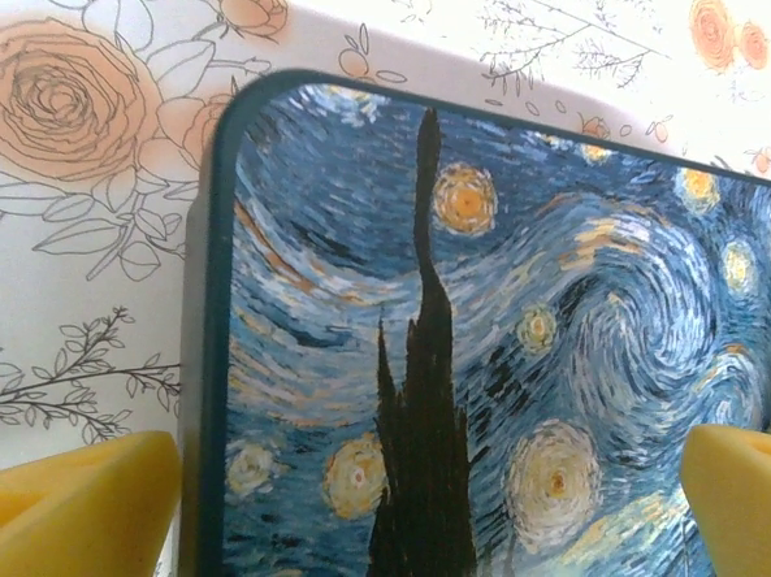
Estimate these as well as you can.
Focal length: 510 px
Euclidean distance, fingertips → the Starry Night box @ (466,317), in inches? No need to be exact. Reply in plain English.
Distance from the fingertips to the Starry Night box: 1 in.
